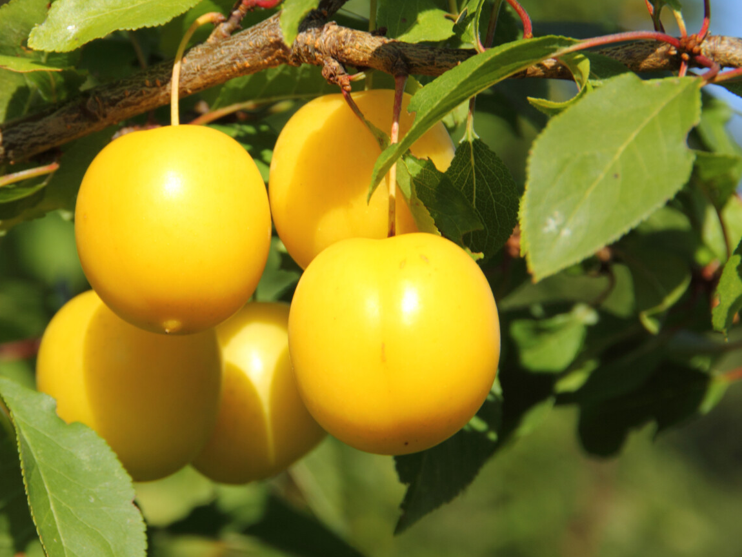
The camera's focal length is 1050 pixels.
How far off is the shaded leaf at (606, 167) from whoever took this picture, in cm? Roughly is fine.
It's about 13 cm away.
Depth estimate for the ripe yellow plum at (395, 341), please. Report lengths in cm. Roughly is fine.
I'd estimate 15 cm.
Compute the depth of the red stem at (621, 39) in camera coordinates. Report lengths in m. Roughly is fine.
It's 0.15 m away.
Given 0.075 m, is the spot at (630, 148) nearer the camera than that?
No
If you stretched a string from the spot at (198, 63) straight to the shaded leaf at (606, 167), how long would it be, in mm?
76 mm
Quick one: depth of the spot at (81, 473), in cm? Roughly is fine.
17 cm or so.
